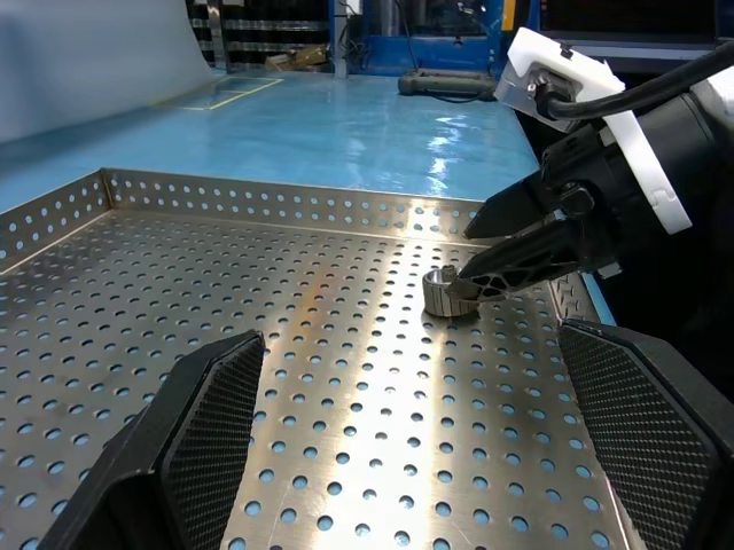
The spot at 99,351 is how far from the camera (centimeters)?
24.6

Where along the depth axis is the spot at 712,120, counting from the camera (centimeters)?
17.3

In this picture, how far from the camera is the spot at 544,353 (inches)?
9.9

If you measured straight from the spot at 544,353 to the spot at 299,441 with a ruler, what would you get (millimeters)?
141

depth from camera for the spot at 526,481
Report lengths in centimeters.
18.7

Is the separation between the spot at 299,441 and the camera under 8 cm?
nope

